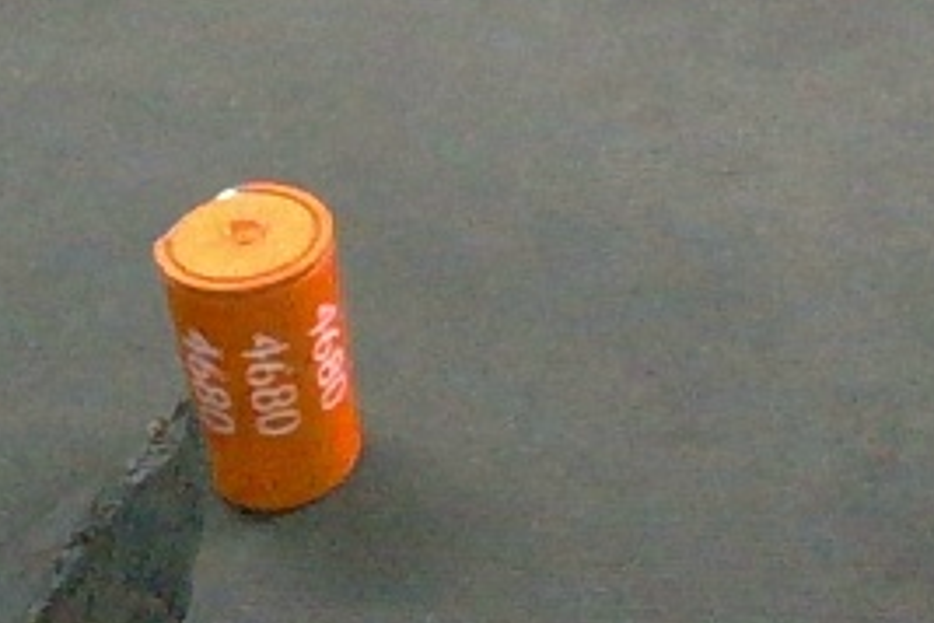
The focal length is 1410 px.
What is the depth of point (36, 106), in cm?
58.2
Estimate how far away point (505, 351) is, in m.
0.451
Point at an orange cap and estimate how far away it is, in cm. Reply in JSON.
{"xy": [264, 348], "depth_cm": 35.5}
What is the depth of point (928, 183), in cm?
54.8
